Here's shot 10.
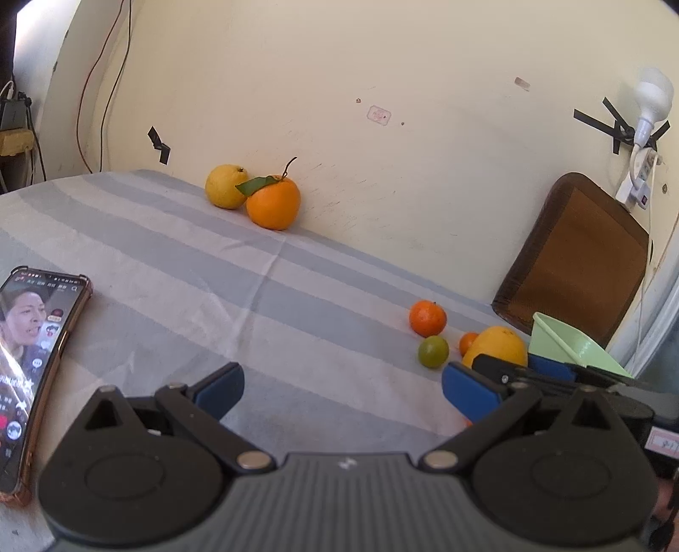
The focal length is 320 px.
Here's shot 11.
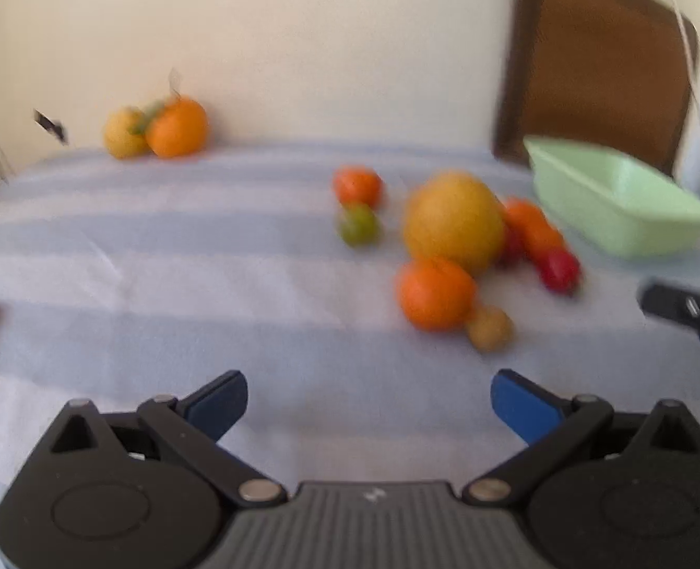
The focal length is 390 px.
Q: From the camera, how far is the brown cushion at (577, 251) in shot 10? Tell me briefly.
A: Roughly 485 millimetres from the viewpoint.
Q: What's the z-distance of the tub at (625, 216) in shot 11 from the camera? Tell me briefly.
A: Estimated at 227 millimetres.
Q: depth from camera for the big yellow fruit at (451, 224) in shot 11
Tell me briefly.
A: Depth: 217 millimetres.
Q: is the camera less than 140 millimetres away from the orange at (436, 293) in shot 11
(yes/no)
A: No
